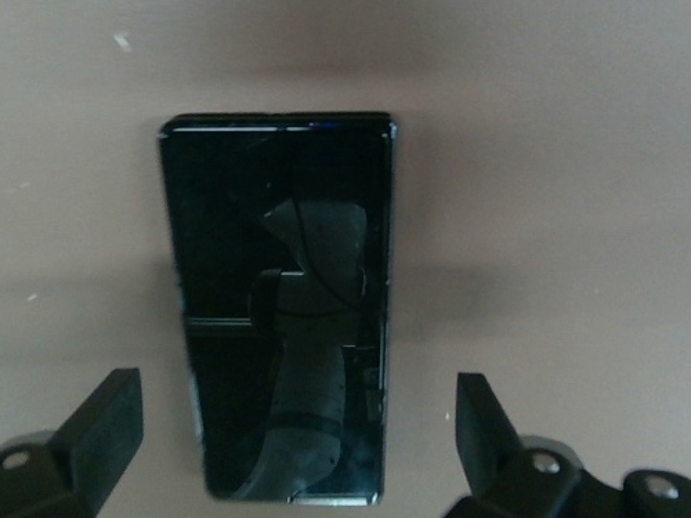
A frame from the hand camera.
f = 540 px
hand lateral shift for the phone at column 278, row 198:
0.3 in to the left.
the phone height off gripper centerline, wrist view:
2.3 in up.
